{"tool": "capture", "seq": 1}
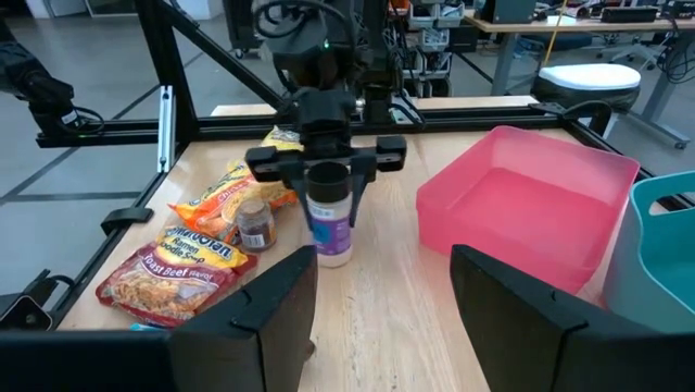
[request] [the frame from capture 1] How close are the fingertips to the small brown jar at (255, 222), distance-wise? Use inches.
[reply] Close to 12.1 in.
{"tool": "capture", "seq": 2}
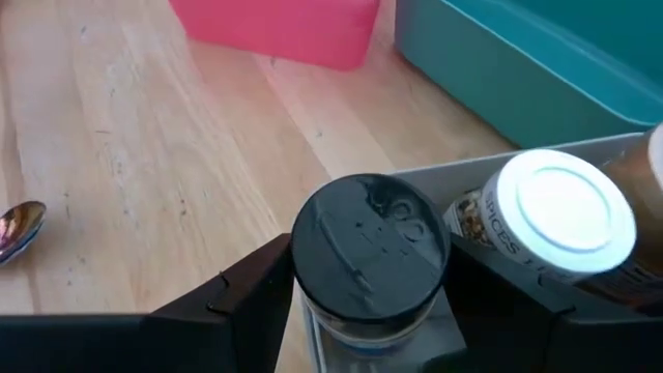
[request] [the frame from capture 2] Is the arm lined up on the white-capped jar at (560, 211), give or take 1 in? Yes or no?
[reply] no
